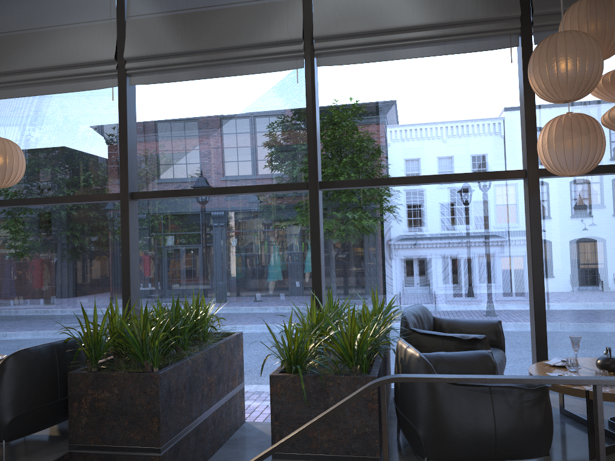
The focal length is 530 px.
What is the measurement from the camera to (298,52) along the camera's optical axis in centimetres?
540

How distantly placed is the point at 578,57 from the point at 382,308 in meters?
2.63

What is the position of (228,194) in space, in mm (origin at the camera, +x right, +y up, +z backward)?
(-832, 376, -5610)

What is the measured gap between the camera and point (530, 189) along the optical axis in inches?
194

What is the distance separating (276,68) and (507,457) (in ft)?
13.5

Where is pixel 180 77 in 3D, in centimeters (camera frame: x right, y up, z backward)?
(-135, 163, -567)

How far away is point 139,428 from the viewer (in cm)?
364

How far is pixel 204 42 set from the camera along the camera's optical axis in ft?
18.2

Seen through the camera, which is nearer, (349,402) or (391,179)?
(349,402)

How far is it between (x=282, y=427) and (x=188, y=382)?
986 mm

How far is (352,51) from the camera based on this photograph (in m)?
5.32

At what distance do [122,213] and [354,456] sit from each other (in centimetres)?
365

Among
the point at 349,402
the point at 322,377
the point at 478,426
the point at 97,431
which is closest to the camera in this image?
the point at 349,402

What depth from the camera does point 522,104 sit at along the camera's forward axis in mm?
5042

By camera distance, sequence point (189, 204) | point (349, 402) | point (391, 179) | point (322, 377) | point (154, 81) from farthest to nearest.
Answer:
point (189, 204)
point (154, 81)
point (391, 179)
point (322, 377)
point (349, 402)

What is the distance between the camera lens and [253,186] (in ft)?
18.0

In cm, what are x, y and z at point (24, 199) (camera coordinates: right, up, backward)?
(-319, 35, -601)

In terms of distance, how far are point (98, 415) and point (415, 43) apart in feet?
13.9

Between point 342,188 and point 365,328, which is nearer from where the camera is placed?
point 365,328

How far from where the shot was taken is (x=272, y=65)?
5.47 m

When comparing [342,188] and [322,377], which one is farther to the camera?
[342,188]

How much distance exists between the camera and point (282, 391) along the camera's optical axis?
3.46 m

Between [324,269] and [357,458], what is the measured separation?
2333mm
